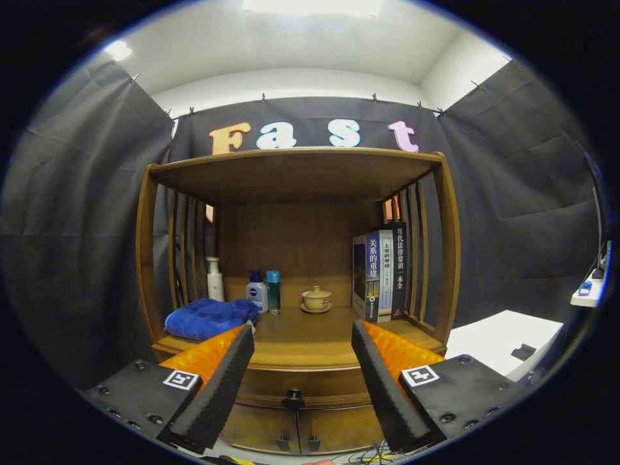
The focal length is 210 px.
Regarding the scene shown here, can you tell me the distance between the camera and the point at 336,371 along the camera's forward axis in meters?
0.27

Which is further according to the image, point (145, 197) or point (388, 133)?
point (388, 133)

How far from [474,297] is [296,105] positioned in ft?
5.69

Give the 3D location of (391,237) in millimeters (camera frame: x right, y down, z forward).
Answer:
(191, 13, 473)

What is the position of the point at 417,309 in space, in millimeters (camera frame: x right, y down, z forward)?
(253, 203, 418)

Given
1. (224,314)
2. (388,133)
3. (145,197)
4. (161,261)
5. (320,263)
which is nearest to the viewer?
(145,197)

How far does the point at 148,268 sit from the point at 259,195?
1.163 feet

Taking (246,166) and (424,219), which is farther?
(424,219)

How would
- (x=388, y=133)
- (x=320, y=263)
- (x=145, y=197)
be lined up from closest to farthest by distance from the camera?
1. (x=145, y=197)
2. (x=320, y=263)
3. (x=388, y=133)

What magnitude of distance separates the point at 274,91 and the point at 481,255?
6.011 ft

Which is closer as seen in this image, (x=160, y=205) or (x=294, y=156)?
(x=294, y=156)

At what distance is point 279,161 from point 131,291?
1026mm

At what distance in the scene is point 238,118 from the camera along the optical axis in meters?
1.10

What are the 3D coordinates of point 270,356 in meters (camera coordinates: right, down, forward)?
(-0.068, 0.253, 0.310)

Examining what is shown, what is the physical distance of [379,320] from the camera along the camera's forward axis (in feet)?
1.50

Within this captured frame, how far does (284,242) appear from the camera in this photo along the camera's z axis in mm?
653

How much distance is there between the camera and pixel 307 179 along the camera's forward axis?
0.45 m

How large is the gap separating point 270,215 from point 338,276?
30.8 cm

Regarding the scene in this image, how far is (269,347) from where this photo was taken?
0.35 m

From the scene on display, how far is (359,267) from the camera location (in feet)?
1.79

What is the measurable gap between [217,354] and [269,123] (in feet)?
4.28

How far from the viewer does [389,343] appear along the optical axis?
10.2cm

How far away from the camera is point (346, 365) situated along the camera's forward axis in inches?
10.87
